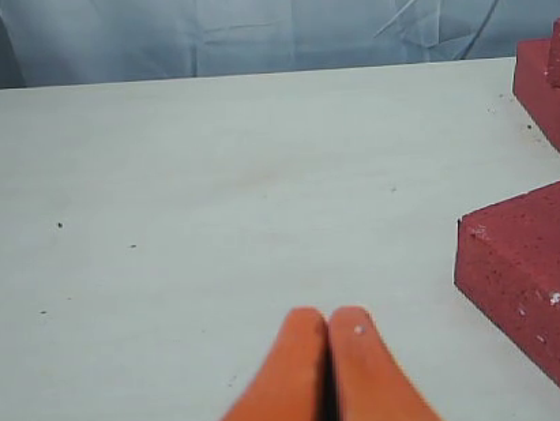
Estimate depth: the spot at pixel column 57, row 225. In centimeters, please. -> It's roughly 48.4 centimeters from the lens.
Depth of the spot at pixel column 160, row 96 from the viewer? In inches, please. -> About 26.0 inches from the camera.
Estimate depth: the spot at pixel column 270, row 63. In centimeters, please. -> I'd say 71.1 centimeters.
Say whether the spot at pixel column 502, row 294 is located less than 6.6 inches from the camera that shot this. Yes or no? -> No
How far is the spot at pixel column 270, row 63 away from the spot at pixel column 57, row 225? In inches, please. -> Just about 12.5 inches.
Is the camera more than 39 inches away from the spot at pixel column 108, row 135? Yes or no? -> No
